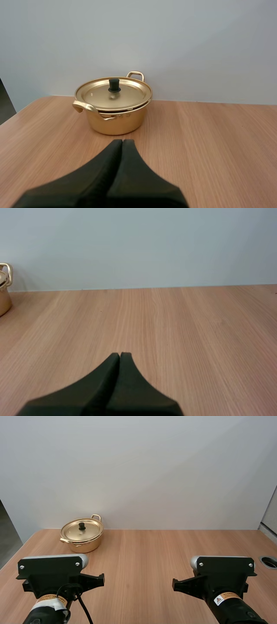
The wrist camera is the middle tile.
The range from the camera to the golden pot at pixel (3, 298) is 40 centimeters.
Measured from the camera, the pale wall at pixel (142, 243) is 41 centimeters away.
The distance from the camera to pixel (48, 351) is 30 centimeters.
